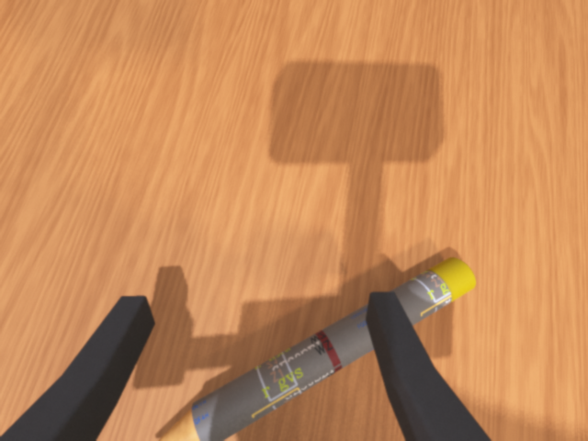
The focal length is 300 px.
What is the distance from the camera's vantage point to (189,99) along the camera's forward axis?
0.459ft

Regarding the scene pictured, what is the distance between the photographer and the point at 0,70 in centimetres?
13.3

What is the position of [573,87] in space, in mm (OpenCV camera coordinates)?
(157, -74, 170)

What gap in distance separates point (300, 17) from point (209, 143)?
87mm

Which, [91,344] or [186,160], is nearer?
[91,344]

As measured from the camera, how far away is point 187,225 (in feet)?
0.412

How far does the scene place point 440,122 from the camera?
0.503 feet

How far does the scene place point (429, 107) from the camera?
155mm

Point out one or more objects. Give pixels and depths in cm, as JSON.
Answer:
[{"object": "marker", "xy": [313, 359], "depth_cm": 10.4}]

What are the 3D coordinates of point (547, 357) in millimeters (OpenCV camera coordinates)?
(108, 59, 130)

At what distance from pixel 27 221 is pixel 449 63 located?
0.695ft

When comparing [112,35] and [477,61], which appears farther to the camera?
[477,61]

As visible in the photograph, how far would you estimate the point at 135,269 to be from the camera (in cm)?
11.9

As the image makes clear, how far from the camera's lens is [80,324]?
0.367 ft

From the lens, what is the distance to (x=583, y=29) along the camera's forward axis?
0.182 metres

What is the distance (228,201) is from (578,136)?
186mm

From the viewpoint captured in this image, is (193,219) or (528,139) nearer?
(193,219)

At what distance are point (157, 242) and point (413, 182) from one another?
0.117 metres
